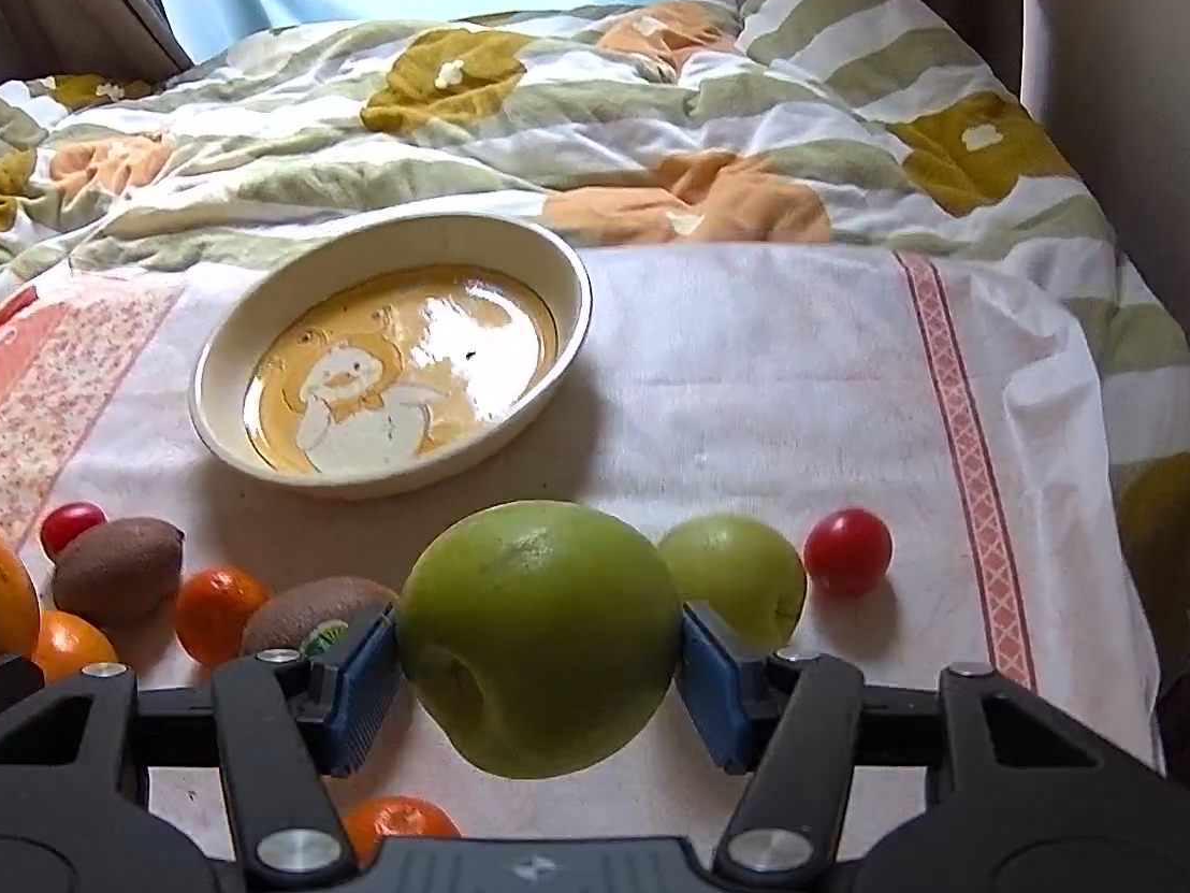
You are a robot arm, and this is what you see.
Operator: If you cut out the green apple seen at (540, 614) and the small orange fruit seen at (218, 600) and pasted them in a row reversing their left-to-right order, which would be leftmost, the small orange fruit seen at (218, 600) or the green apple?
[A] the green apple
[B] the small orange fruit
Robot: A
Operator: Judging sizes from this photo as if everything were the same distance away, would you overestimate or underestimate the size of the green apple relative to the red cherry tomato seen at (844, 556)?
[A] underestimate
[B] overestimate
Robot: B
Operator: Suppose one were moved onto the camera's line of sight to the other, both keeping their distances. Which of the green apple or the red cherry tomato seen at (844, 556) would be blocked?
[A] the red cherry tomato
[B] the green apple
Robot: A
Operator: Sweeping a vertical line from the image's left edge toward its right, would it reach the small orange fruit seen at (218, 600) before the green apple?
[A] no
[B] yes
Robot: B
